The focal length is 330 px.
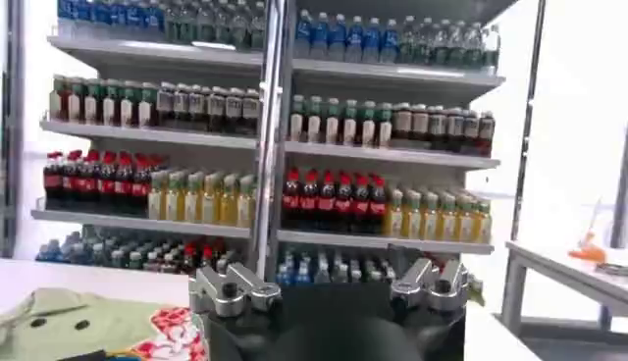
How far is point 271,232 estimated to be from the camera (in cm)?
127.5

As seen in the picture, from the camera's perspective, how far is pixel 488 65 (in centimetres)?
137.4

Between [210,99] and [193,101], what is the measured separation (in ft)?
0.237

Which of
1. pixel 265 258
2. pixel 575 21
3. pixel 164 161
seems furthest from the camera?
pixel 575 21

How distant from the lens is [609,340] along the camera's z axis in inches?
80.88

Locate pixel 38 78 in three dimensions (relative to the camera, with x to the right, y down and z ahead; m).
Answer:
(-1.643, -0.635, 1.893)

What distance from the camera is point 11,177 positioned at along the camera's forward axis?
188.7 centimetres

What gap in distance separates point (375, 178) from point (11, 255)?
217.1 centimetres

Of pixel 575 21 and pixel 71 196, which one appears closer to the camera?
pixel 71 196

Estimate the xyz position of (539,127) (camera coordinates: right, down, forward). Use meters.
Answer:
(1.298, -0.352, 1.890)

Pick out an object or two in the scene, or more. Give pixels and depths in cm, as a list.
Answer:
- shirt (98, 329): 38.1 cm

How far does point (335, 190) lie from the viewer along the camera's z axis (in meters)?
1.345

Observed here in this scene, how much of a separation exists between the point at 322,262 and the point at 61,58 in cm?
192.4

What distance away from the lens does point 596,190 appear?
6.406ft

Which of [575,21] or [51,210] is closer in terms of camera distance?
[51,210]

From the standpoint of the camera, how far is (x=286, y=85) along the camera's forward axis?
1.256 m

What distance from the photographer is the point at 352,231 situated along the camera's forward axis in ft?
4.393

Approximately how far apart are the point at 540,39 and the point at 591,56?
1.029 metres
